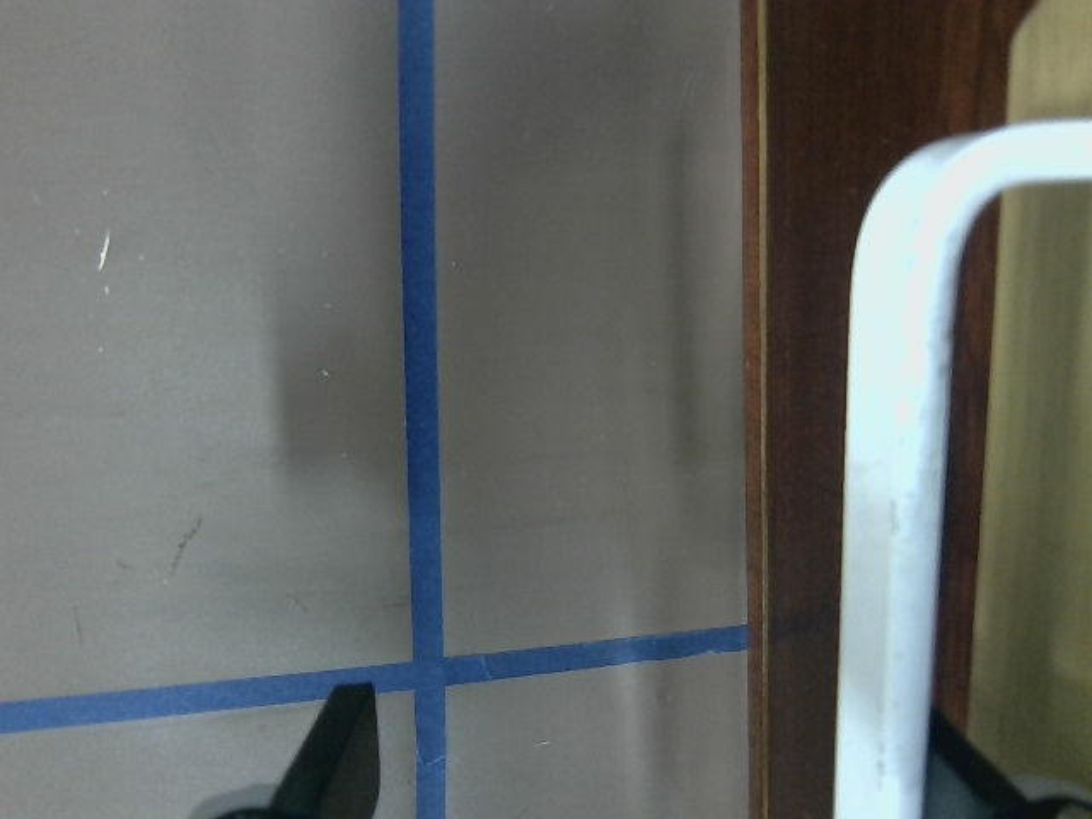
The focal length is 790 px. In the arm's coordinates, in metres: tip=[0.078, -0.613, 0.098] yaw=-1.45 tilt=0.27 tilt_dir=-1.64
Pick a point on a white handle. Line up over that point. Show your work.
White handle: pixel (886, 512)
Spot straight below the gripper: (508, 540)
Error right in the picture ~ 0.039 m
Error up in the picture ~ 0.044 m
Picture right, in the arm's axes = (cos(yaw), sin(yaw)) = (cos(-1.45), sin(-1.45)) = (0.121, -0.993)
Picture up, in the arm's axes = (-sin(yaw), cos(yaw)) = (0.993, 0.121)
Move = error right * picture right + error up * picture up = 0.039 * (0.121, -0.993) + 0.044 * (0.993, 0.121) = (0.048, -0.033) m
New position = tip + move = (0.078, -0.613) + (0.048, -0.033) = (0.126, -0.646) m
Distance to move = sqrt(0.048**2 + (-0.033)**2) = 0.058 m
Already lined up (within 0.02 m)? 0.058 >= 0.02, so no
